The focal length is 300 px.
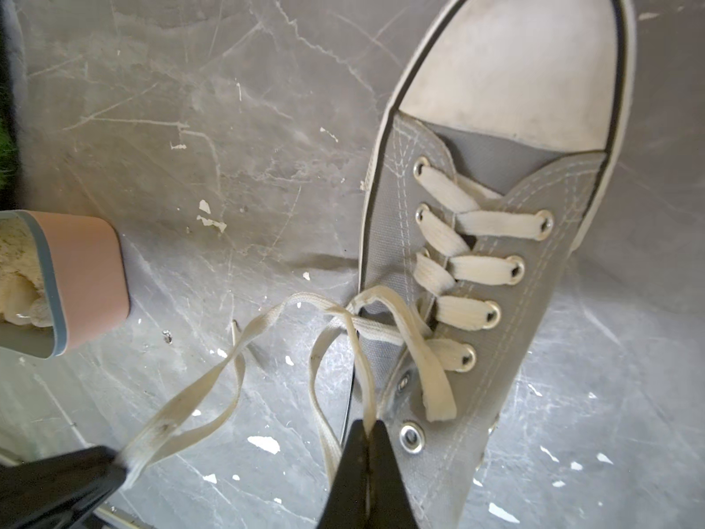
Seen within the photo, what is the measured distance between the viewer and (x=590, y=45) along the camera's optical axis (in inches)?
3.35

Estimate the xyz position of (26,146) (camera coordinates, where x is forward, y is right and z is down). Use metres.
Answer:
(0.247, -0.260, -0.088)

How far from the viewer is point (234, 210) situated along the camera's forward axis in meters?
0.19

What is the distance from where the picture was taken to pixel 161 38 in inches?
7.31

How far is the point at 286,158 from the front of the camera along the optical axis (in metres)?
0.17

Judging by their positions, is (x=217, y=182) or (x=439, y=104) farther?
(x=217, y=182)

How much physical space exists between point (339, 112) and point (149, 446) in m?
0.15

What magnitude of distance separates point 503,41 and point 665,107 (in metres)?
0.08

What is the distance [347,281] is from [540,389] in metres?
0.11

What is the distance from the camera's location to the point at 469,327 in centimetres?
9.8

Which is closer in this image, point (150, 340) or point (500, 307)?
point (500, 307)

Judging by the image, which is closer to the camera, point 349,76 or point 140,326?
point 349,76

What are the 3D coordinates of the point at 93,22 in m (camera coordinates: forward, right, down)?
(0.202, -0.170, -0.148)

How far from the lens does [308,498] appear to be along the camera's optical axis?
213 mm

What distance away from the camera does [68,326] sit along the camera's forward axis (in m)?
0.20

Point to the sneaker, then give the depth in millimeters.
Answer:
(543, 293), 103 millimeters

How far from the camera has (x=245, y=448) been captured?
225mm
